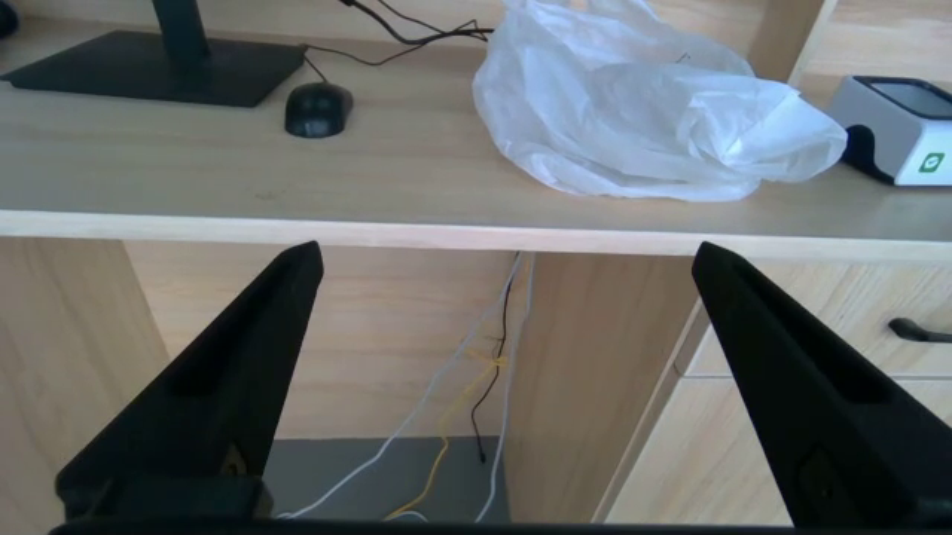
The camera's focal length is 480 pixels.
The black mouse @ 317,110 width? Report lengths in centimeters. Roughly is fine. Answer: Roughly 5 cm
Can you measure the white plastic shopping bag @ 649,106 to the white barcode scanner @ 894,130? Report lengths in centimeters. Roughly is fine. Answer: Roughly 31 cm
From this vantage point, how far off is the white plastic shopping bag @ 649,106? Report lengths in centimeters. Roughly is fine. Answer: Roughly 29 cm
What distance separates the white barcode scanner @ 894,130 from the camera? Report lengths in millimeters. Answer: Roughly 429 mm
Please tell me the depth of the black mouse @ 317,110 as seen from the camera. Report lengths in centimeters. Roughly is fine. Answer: Roughly 42 cm
